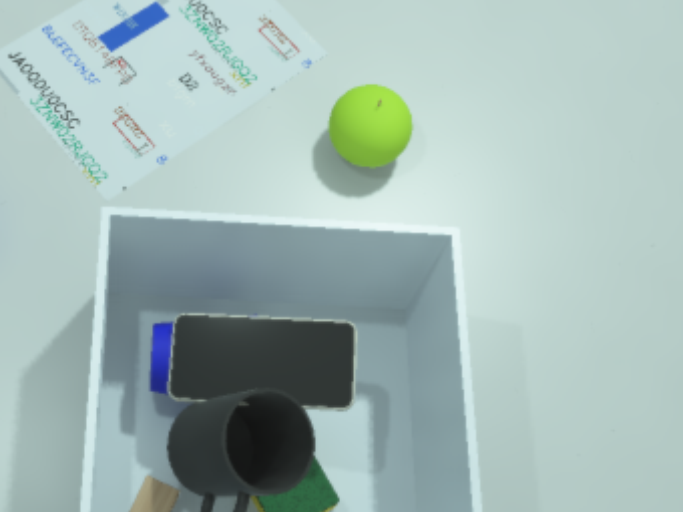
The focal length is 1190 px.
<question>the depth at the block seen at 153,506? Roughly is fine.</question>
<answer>101 cm</answer>
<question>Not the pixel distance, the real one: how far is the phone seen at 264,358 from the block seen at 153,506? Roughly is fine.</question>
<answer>16 cm</answer>
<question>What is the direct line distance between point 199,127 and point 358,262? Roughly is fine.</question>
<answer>26 cm</answer>
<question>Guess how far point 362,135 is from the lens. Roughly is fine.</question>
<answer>116 cm</answer>
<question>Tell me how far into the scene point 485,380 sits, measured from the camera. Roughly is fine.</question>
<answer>115 cm</answer>
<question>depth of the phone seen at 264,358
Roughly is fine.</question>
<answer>102 cm</answer>
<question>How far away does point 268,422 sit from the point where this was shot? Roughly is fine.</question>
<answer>101 cm</answer>
